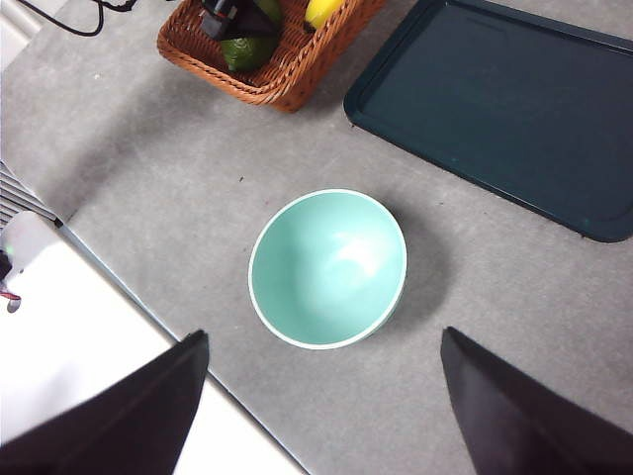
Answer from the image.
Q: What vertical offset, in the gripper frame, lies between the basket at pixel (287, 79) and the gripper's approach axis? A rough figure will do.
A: Go 6 centimeters up.
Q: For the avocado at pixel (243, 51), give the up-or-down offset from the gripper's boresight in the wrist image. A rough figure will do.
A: Should be 8 centimeters up.
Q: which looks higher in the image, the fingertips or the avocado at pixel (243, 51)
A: In the image, the avocado at pixel (243, 51) appears higher than the fingertips.
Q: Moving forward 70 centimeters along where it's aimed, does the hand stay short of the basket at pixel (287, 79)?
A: no
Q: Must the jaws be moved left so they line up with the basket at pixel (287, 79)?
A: yes
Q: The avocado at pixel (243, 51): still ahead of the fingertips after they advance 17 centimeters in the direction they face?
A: yes
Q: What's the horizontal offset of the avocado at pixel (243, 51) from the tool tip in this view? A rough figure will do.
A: 8 centimeters to the left, more or less.
